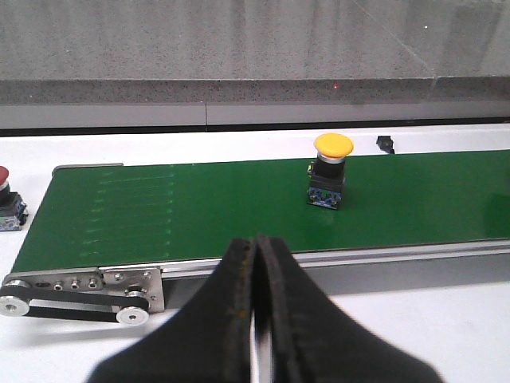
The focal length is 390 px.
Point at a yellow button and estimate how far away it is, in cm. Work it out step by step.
Pixel: (333, 145)
Edges: (315, 145), (353, 145)
Apparent size = 353 - 315 = 38 px
Physical size ≈ 3.8 cm
Depth = focal length · physical size / apparent size = 390 · 3.8 / 38 = 39.0 cm
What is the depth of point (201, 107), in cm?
63.3
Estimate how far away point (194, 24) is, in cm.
80.0
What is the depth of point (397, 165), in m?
0.481
